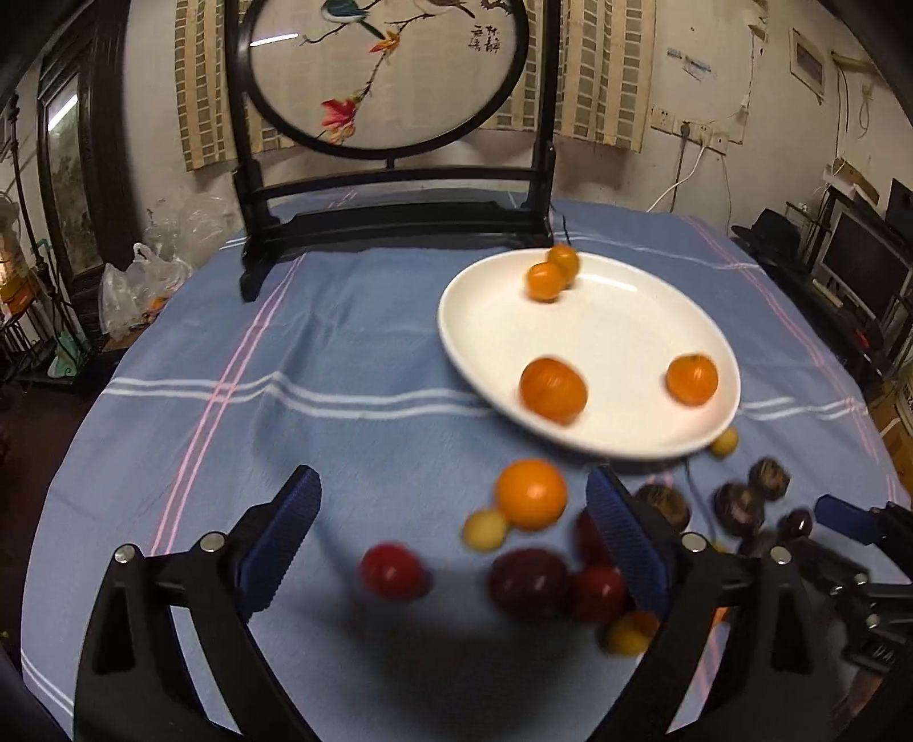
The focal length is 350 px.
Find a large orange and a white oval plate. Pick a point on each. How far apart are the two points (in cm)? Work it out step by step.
Large orange: at (553, 390), depth ≈ 19.5 cm
White oval plate: at (619, 326), depth ≈ 30.0 cm
Offset across the image ≈ 11.3 cm
Depth offset = 30.0 - 19.5 = 10.5 cm
Total distance = sqrt(offset across the image^2 + depth offset^2) = sqrt(11.3^2 + 10.5^2) = 15.4 cm
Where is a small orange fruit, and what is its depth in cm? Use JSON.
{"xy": [530, 490], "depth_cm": 16.3}
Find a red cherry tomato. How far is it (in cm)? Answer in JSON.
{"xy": [394, 573], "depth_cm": 13.9}
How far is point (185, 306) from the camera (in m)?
0.318
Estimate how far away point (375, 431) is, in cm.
22.3
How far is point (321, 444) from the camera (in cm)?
21.2
